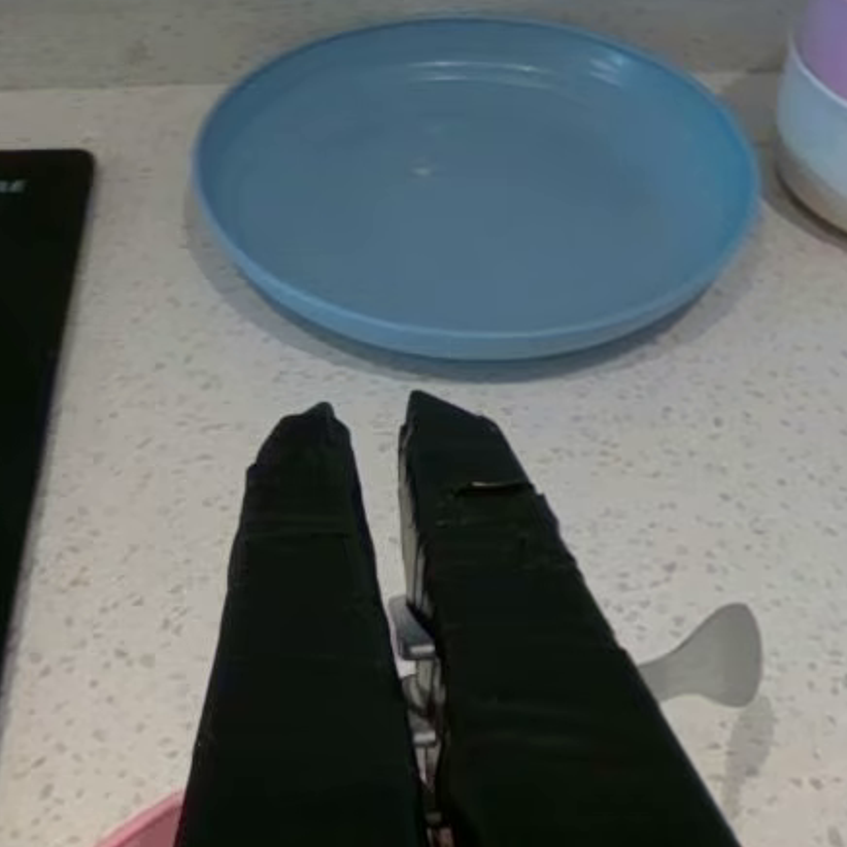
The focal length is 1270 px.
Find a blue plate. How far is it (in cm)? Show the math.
Pixel: (474, 183)
Edges: (197, 188), (756, 188)
Apparent span = 756 - 197 = 559 px
Actual span ~ 19.7 cm
Depth = focal length * actual span / apparent span = 1270 * 19.7 / 559 = 44.8 cm
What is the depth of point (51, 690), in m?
0.334
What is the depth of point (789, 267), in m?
0.450
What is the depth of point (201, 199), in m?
0.438
